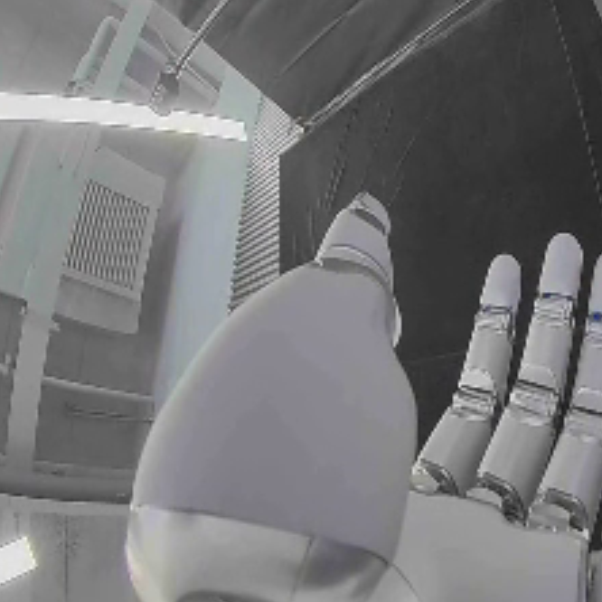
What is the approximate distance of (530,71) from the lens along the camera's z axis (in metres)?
0.681

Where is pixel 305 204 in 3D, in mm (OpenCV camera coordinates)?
(11, -286, 1358)

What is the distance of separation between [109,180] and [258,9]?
5.821ft

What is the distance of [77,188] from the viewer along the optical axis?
6.834 feet

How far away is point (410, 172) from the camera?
95.5cm

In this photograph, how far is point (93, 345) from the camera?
2378mm

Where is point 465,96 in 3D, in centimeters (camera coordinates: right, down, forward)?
(41.1, -43.1, 83.4)

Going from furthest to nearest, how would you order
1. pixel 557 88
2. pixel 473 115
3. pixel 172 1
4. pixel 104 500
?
pixel 104 500 > pixel 172 1 > pixel 473 115 > pixel 557 88

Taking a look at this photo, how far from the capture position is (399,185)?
982mm

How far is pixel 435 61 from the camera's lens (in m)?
0.939

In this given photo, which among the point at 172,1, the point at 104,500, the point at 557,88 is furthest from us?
the point at 104,500

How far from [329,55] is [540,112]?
0.784 meters

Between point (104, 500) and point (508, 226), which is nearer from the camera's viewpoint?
point (508, 226)

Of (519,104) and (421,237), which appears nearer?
(519,104)

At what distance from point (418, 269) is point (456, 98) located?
1.262ft

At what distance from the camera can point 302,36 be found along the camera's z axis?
1162mm

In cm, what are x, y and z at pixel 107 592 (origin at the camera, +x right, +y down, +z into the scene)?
(-124.6, 139.6, 190.8)

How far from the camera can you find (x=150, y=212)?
258.3 cm

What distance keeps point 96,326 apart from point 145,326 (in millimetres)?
346

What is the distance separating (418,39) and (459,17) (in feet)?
0.497

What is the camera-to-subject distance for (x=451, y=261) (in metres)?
0.814

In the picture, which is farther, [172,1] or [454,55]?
[172,1]

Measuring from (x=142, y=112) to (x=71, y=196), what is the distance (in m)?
1.084
